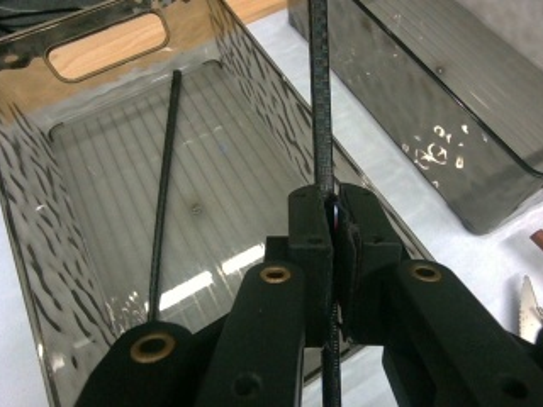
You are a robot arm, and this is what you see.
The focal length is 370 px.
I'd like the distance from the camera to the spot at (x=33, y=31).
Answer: 9.4 inches
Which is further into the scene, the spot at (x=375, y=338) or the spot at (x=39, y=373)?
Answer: the spot at (x=39, y=373)
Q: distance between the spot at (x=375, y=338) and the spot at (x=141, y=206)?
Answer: 8.4 inches
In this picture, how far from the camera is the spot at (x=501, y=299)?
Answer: 8.4 inches
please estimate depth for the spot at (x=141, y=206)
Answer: 10.3 inches
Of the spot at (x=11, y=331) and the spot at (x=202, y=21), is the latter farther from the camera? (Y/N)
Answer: Y
